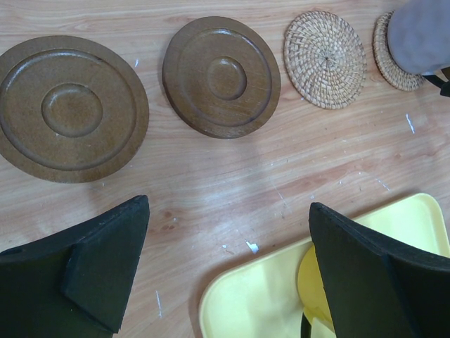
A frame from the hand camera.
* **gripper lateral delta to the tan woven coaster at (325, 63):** Right 10 centimeters.
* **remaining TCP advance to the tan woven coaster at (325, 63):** 19 centimeters.
